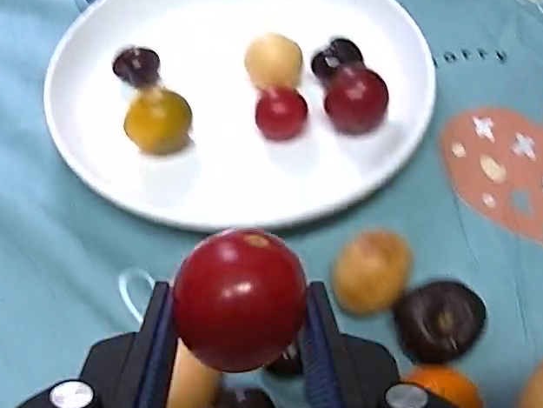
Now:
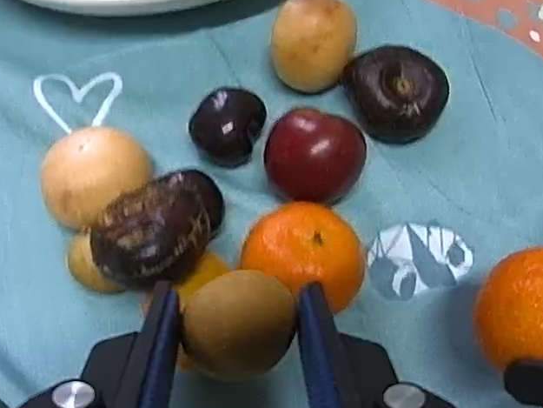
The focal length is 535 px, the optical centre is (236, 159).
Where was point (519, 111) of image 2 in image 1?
out of view
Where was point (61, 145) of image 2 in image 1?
hidden
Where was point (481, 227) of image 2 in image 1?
out of view
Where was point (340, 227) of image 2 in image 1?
out of view
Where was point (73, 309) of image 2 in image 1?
out of view
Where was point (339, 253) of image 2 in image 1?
out of view
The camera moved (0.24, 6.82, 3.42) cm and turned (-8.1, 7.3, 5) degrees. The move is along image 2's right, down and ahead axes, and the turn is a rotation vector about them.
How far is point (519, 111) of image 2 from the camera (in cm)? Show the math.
In image 1: out of view, so can't triangulate
Depth ≈ 24.3 cm
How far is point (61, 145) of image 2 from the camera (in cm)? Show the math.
In image 1: hidden, so can't triangulate
Depth ≈ 20.3 cm
